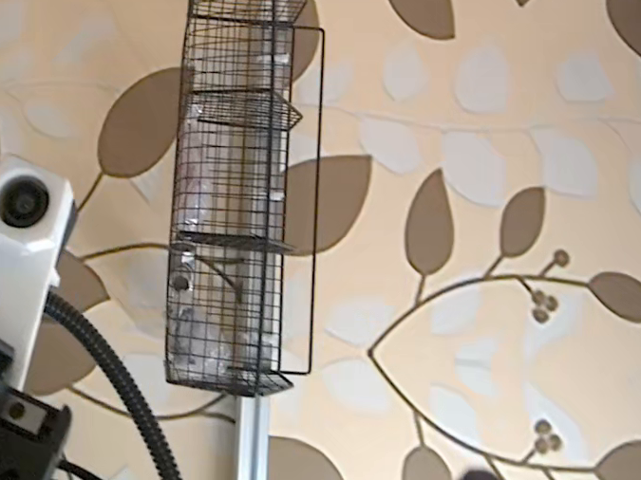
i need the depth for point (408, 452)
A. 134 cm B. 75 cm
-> B.
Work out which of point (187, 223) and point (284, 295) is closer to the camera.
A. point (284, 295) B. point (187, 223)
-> B.
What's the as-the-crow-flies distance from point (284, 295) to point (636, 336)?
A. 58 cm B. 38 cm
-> B.
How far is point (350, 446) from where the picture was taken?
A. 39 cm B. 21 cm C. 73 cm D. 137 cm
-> C.
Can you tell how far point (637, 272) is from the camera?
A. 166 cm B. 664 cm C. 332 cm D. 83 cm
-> D.
